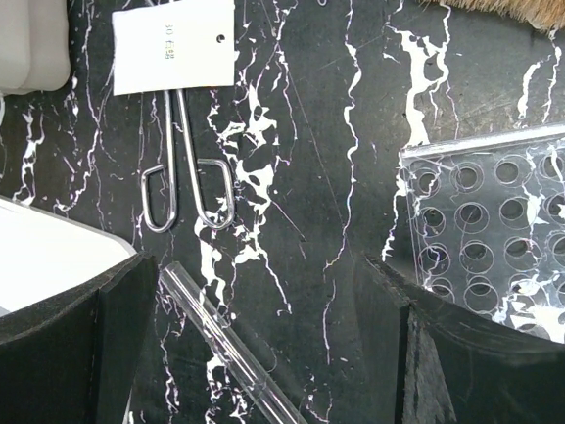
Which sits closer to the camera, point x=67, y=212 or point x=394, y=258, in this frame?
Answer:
point x=394, y=258
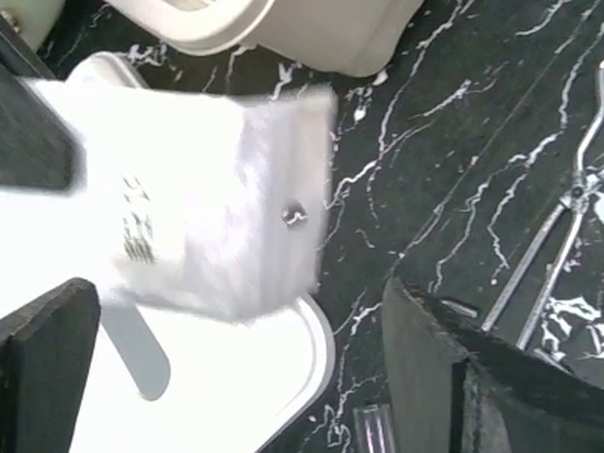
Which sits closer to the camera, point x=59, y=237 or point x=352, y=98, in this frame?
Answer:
point x=59, y=237
